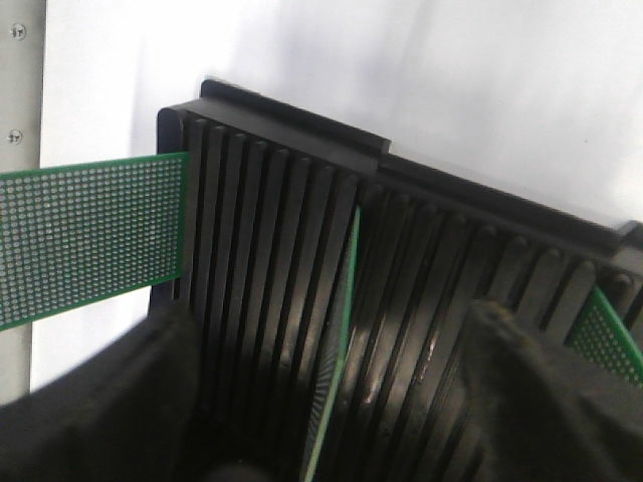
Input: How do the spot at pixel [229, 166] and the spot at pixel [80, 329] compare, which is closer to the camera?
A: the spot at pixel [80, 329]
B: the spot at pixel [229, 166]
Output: B
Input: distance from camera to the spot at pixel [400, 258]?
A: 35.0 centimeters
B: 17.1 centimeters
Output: B
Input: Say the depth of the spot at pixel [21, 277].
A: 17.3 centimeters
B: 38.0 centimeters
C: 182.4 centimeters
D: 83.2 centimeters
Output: A
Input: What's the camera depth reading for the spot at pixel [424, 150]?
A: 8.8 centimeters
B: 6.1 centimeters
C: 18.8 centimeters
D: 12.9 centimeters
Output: C
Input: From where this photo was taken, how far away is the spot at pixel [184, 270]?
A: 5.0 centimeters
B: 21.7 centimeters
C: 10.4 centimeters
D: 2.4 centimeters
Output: B
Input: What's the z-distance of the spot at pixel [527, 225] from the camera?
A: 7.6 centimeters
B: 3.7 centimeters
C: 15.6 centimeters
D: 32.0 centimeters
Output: C
